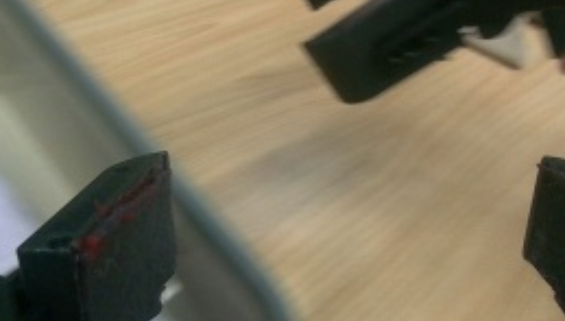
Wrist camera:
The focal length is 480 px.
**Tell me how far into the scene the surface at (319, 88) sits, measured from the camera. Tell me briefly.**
About 32.6cm.

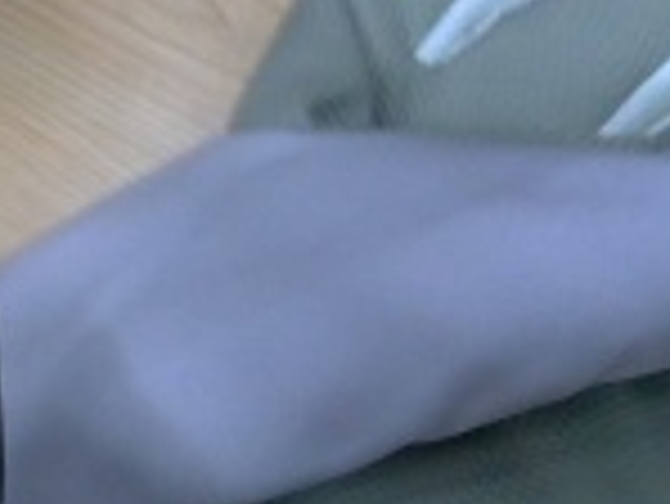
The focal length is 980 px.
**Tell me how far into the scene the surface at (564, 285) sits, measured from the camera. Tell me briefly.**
About 9.9cm.

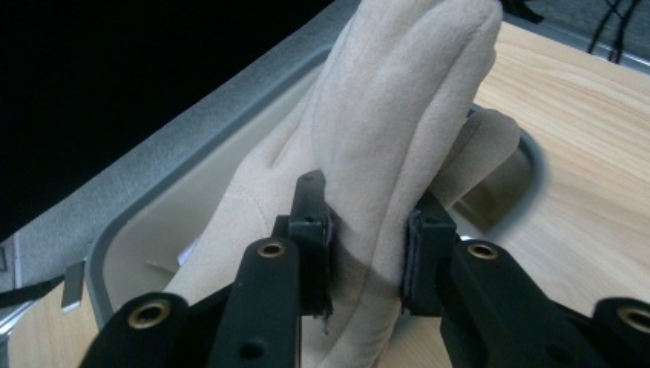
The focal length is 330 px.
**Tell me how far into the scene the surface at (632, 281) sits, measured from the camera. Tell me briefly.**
About 21.1cm.

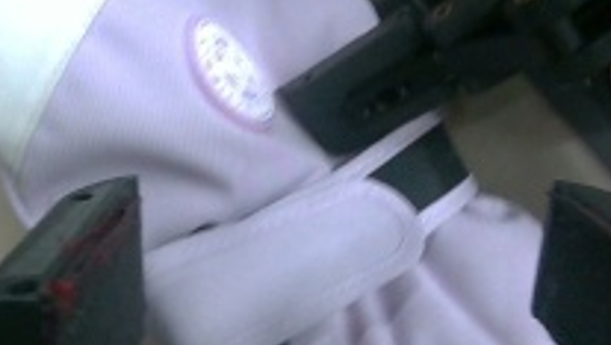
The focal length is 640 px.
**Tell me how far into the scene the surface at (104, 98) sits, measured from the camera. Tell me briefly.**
About 12.4cm.

